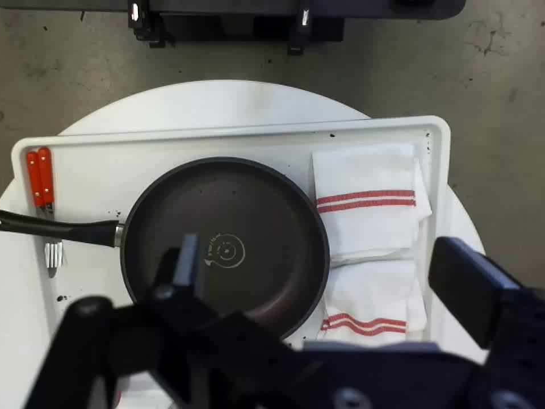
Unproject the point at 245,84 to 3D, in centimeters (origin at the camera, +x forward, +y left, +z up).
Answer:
(61.5, 4.0, 17.8)

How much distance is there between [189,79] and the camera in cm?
131.5

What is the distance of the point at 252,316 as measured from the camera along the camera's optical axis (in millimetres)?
678

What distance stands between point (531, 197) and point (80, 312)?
160.7cm

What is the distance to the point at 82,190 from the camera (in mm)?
635

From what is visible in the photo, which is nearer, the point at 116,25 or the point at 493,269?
the point at 493,269

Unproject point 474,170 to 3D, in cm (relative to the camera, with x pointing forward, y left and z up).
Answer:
(140.7, -64.9, 11.1)

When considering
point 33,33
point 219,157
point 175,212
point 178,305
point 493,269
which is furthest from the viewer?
point 33,33

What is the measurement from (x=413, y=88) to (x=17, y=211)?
45.68 inches

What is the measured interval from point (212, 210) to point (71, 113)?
0.938 meters

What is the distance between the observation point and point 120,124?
0.618 meters

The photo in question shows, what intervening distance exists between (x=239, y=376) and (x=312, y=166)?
1.848 ft

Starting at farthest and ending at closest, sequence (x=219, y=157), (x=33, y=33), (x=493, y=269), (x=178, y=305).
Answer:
(x=33, y=33) → (x=219, y=157) → (x=493, y=269) → (x=178, y=305)

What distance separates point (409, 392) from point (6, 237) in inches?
29.04

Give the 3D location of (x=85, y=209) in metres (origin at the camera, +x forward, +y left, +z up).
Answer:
(0.643, 0.299, -0.008)

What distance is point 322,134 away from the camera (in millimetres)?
625

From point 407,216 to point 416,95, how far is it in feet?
2.724

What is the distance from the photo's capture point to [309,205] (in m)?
0.594

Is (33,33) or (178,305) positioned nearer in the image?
(178,305)

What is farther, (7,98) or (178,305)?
(7,98)

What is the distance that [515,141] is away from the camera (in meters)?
1.392

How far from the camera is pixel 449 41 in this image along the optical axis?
1.315 meters

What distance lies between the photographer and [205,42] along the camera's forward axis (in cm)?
129.3
